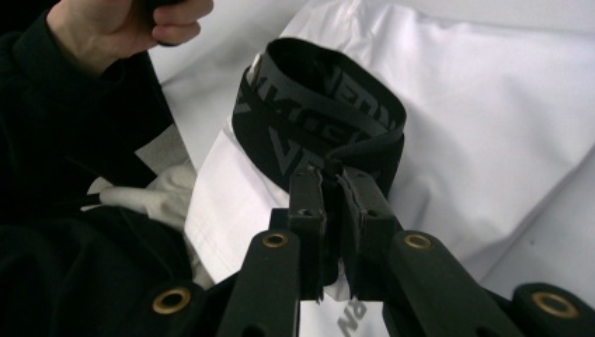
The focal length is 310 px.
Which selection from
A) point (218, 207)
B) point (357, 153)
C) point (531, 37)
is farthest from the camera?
point (218, 207)

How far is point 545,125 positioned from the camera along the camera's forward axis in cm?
13.7

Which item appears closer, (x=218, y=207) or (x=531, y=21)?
(x=531, y=21)

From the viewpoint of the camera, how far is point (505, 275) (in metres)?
0.118

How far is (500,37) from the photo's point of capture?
0.170 meters

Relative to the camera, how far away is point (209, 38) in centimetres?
37.5

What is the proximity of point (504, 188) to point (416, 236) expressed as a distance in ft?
0.296

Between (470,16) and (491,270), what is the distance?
0.510ft

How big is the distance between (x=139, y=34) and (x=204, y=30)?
0.160 meters

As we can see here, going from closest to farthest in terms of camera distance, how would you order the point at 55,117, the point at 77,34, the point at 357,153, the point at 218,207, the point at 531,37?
the point at 357,153, the point at 531,37, the point at 218,207, the point at 77,34, the point at 55,117

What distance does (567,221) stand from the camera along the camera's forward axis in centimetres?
11.6

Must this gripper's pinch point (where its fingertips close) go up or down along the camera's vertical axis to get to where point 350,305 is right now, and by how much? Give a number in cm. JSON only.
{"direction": "down", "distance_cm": 5.7}

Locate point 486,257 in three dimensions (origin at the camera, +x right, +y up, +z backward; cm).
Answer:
(7.7, -3.6, -12.4)

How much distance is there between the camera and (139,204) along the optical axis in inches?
13.78

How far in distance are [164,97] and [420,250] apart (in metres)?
0.367

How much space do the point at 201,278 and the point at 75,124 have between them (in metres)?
0.210

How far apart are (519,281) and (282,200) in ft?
0.404

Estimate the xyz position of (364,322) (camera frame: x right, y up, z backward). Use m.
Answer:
(0.030, -0.068, -0.135)

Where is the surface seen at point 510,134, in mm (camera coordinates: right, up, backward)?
(100, 16, -143)

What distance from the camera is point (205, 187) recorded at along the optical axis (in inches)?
9.36

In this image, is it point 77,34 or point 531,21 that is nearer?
point 531,21

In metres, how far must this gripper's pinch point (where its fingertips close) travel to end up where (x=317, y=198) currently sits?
0.030

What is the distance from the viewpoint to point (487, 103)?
0.510 ft

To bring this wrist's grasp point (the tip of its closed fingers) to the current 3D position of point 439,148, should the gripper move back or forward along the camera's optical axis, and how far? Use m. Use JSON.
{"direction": "forward", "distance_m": 0.044}

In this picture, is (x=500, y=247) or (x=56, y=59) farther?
(x=56, y=59)

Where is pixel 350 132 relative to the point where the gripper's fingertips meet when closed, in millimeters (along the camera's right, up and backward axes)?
(16, 23, -32)

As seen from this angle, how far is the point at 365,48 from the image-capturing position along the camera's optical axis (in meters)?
0.199
